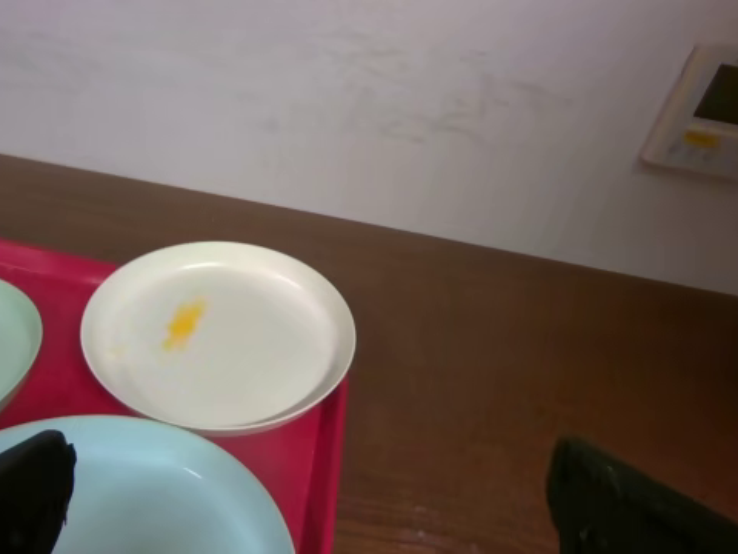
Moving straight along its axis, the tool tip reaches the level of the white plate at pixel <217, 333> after 24.3 cm.
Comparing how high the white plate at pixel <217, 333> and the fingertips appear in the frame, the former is higher.
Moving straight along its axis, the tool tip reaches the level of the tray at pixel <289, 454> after 15.2 cm.
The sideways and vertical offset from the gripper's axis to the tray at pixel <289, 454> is 1.2 cm to the left and 14.7 cm down.
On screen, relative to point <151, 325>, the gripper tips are lower.
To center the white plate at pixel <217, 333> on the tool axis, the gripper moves 6.8 cm to the left and 11.9 cm down.
